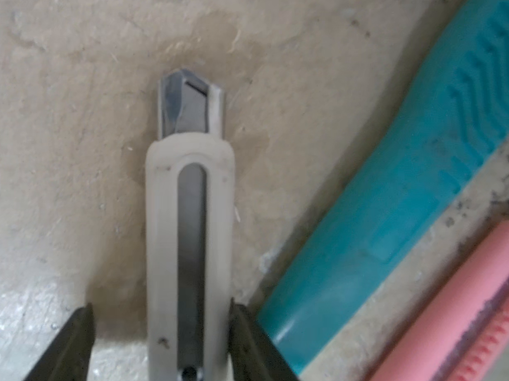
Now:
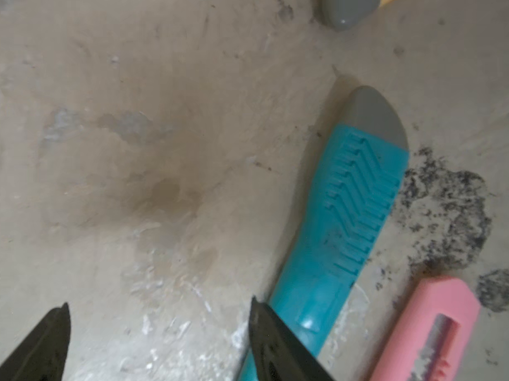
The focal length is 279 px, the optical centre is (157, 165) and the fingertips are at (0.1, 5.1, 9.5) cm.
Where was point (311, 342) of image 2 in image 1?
[374, 274]
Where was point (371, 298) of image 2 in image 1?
[437, 235]
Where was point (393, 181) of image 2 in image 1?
out of view
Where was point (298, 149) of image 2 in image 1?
[412, 14]
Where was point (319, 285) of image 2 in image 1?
[407, 201]
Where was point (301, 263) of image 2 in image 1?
[392, 169]
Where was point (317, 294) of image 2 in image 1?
[401, 213]
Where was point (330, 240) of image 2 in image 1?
[440, 141]
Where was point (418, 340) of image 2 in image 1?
[488, 289]
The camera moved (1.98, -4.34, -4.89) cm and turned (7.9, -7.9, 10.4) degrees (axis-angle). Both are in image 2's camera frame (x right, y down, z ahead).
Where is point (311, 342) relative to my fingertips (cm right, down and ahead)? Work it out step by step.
Match in image 1: (374, 274)
Lens distortion: small
Without the rotation = (374, 274) rotated by (-7.9, 7.9, -10.4) degrees = (485, 286)
Disparity in x = 485 − 311 = 174 px
Pixels from centre = 485 − 157 = 328 px
Depth = (focal length × move right − pixels from centre × move ahead) ÷ disparity = (279 × 1.98 − 328 × (-4.89)) ÷ 174 = (552.42 − (-1603.92)) ÷ 174 = 2156.34 ÷ 174 = 12.4 cm
Right of the camera ≈ 6.9 cm
Down from the camera ≈ 7.4 cm
From the fingertips = (right, down, depth) − fingertips = (6.9, 7.4, 12.4) − (0.1, 5.1, 9.5) = (6.8, 2.3, 2.9) cm
If I closed now, would that point be between the fingertips? no
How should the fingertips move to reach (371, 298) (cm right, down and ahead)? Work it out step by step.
Match in image 1: (437, 235)
Lens distortion: small
Without the rotation = (437, 235) rotated by (-7.9, 7.9, -10.4) degrees = (555, 226)
Disparity in x = 555 − 371 = 184 px
Pixels from centre = 555 − 157 = 398 px
Depth = (focal length × move right − pixels from centre × move ahead) ÷ disparity = (279 × 1.98 − 398 × (-4.89)) ÷ 184 = (552.42 − (-1946.22)) ÷ 184 = 2498.64 ÷ 184 = 13.6 cm
Right of the camera ≈ 10.5 cm
Down from the camera ≈ 6.1 cm
From the fingertips = (right, down, depth) − fingertips = (10.5, 6.1, 13.6) − (0.1, 5.1, 9.5) = (10.4, 1.0, 4.1) cm
If I closed now, would that point be between the fingertips? no
